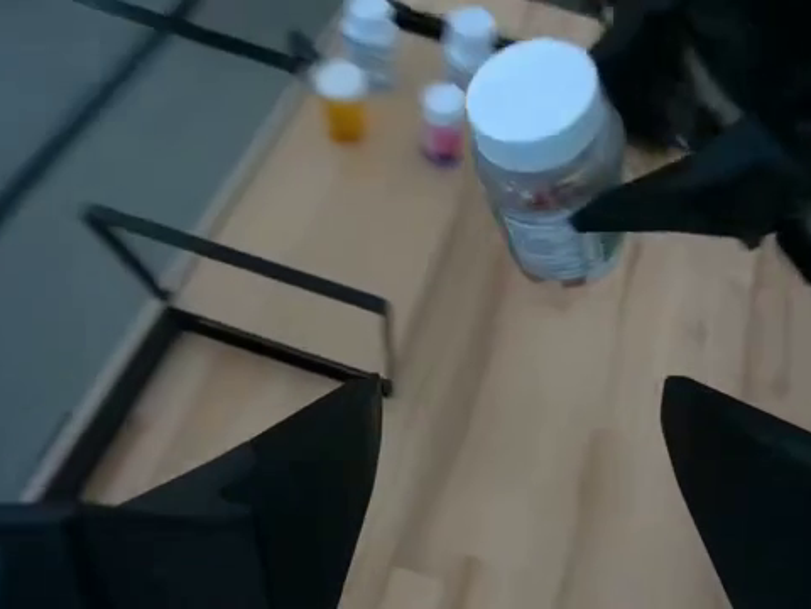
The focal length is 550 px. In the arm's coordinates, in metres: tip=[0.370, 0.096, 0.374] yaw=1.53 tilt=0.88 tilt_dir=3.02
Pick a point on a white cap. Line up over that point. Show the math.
White cap: at (536, 109)
Going straight down, the gripper lands at: (449, 573)
Offset right in the image ~ 0.014 m
Offset up in the image ~ 0.128 m
Image right, in the arm's axes = (cos(yaw), sin(yaw)) = (cos(1.53), sin(1.53)) = (0.041, 0.999)
Image up, in the arm's axes = (-sin(yaw), cos(yaw)) = (-0.999, 0.041)
Move = offset right * image right + offset up * image up = 0.014 * (0.041, 0.999) + 0.128 * (-0.999, 0.041) = (-0.127, 0.019) m
New position = tip + move = (0.370, 0.096) + (-0.127, 0.019) = (0.243, 0.115) m
Distance to move = sqrt((-0.127)**2 + 0.019**2) = 0.128 m
Lined up before the move (within 0.02 m)? 0.128 >= 0.02, so no
